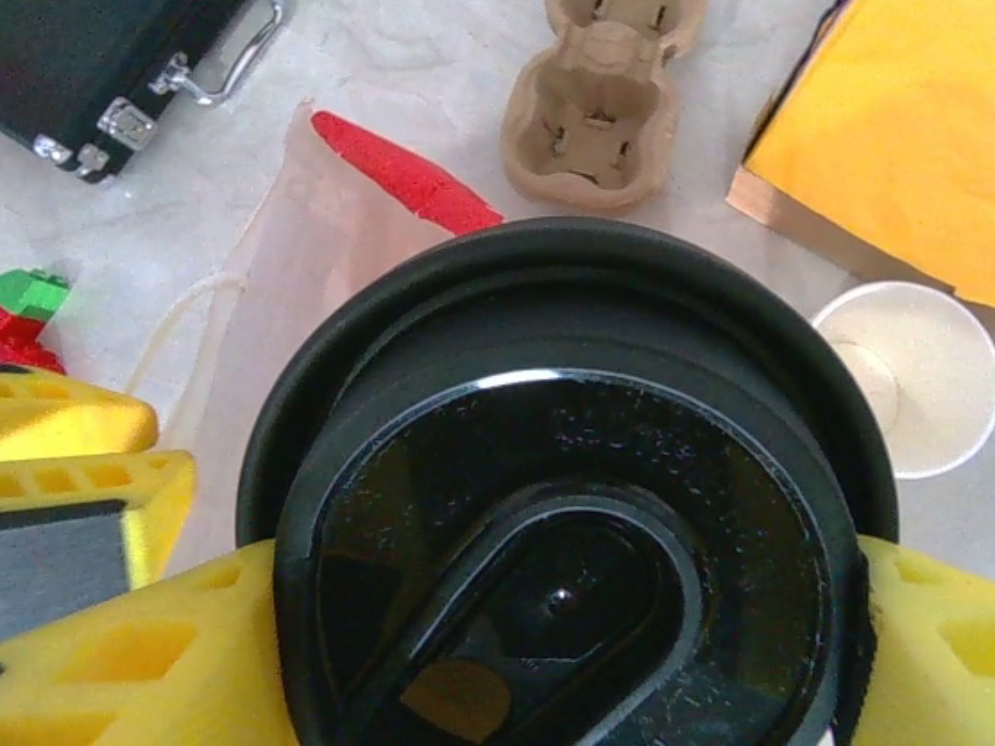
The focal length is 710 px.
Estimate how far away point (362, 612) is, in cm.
8.0
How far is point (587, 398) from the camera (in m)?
0.076
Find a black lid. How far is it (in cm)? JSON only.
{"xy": [568, 551], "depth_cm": 8.1}
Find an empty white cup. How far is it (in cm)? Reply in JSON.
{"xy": [911, 369], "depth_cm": 36.9}
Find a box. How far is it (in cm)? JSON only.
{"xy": [956, 102], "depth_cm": 44.1}
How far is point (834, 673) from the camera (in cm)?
8.2
